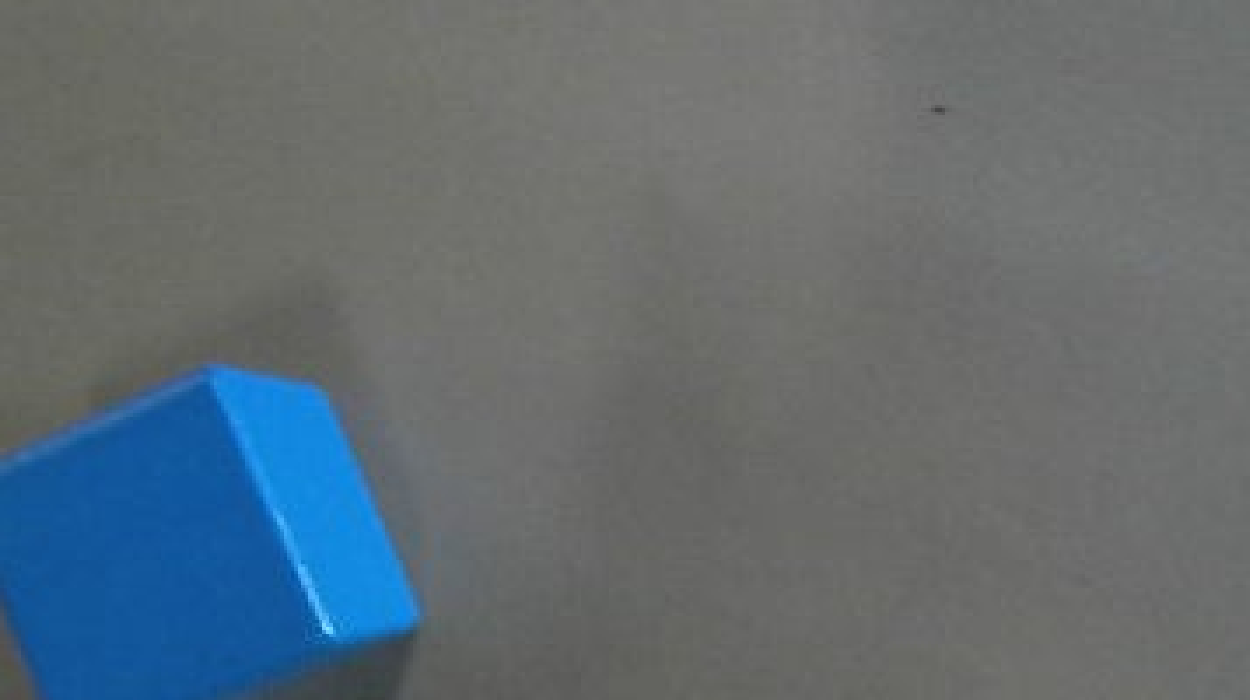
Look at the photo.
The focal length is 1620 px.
### I'm about to grab the blue block. How wide is it?
around 0.064 metres

### Estimate how far from the lens the blue block is.
around 0.261 metres

